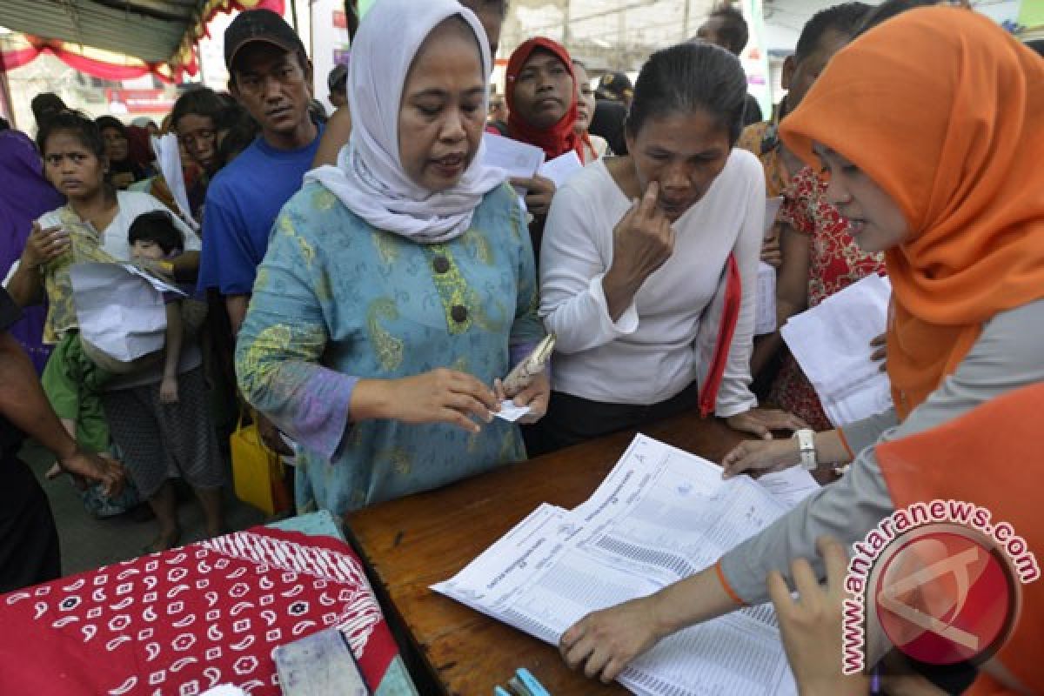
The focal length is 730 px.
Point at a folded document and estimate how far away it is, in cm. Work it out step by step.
Location: (844, 350)
Opposite edges: (842, 424), (845, 288)
Apparent size = sqrt((845 - 842)**2 + (424 - 288)**2) = 136 px
Real size ~ 27.9 cm
Depth = focal length * real size / apparent size = 730 * 27.9 / 136 = 149.8 cm
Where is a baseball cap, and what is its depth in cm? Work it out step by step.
Location: (259, 32)
Opposite edges: (224, 35), (296, 32)
Apparent size = sqrt((296 - 224)**2 + (35 - 32)**2) = 72 px
Real size ~ 18.8 cm
Depth = focal length * real size / apparent size = 730 * 18.8 / 72 = 190.6 cm
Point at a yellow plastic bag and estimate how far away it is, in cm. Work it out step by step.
Location: (257, 471)
Opposite edges: (239, 414), (275, 513)
Apparent size = sqrt((275 - 239)**2 + (513 - 414)**2) = 105 px
Real size ~ 33.4 cm
Depth = focal length * real size / apparent size = 730 * 33.4 / 105 = 232.2 cm
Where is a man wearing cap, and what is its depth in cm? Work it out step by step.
Location: (265, 160)
Opposite edges: (234, 332), (281, 19)
Apparent size = sqrt((281 - 234)**2 + (332 - 19)**2) = 317 px
Real size ~ 84.7 cm
Depth = focal length * real size / apparent size = 730 * 84.7 / 317 = 195.1 cm
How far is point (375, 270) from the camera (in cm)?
126.5
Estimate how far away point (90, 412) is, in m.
2.525
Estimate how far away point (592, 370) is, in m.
1.585
